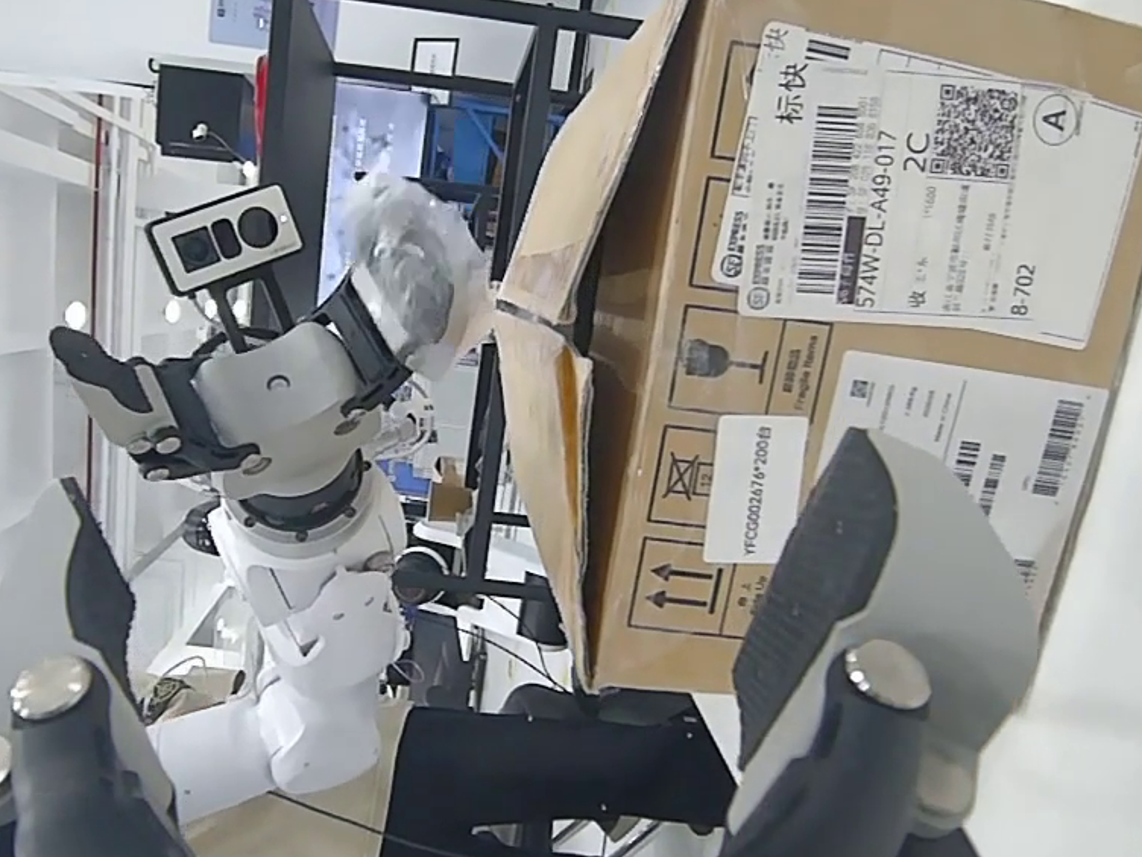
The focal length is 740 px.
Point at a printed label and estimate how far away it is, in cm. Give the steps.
Pixel: (763, 480)
Opposite edges: (751, 562), (767, 416)
Apparent size = sqrt((767 - 751)^2 + (562 - 416)^2) = 147 px
Physical size: about 5.0 cm
Depth = focal length * physical size / apparent size = 740 * 5.0 / 147 = 25.2 cm
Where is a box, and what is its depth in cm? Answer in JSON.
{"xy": [823, 163], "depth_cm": 22.0}
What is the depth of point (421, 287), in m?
0.267
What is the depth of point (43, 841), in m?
0.064
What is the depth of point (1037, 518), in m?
0.243
